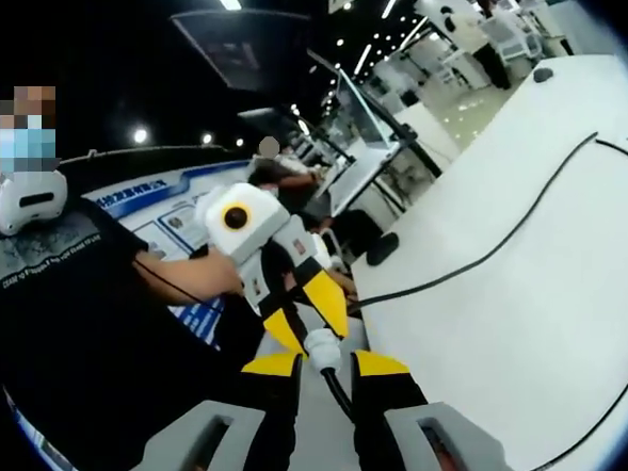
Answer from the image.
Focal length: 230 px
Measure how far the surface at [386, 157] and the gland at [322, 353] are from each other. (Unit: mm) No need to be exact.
524 millimeters
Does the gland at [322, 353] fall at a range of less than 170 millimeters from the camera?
yes
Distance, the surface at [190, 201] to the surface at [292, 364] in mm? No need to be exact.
2520 millimeters
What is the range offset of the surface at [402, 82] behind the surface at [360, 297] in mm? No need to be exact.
3525 millimeters
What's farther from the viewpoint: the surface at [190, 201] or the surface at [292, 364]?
the surface at [190, 201]
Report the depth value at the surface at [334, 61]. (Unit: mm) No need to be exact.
3975 millimeters
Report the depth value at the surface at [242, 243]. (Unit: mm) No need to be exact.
196 millimeters
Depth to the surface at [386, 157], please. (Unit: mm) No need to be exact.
526 millimeters
